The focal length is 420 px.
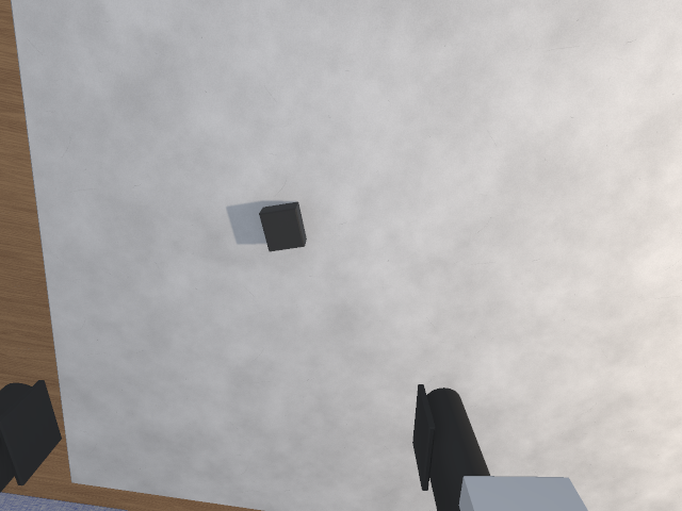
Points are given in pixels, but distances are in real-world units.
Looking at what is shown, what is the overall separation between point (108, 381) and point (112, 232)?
0.547 feet

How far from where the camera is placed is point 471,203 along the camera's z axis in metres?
0.332

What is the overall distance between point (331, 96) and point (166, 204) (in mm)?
158

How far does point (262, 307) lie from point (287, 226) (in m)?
0.092

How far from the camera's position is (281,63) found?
0.961ft

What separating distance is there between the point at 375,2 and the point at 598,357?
36.1cm

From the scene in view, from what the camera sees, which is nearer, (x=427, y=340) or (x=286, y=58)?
(x=286, y=58)

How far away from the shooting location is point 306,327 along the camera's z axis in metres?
0.386

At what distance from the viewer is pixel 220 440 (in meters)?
0.450

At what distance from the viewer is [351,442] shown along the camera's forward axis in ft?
1.465

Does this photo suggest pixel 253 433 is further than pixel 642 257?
Yes

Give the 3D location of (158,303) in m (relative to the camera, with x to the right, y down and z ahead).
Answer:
(-0.166, 0.044, 0.379)

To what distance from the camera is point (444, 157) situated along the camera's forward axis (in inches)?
12.50

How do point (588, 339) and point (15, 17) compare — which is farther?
point (588, 339)

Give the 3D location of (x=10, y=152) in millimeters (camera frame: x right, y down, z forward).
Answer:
(-830, -258, 1047)

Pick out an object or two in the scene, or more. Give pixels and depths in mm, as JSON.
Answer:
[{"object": "block", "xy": [282, 227], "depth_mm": 326}]

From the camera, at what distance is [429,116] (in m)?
0.305

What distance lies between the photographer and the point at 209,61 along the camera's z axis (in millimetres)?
294
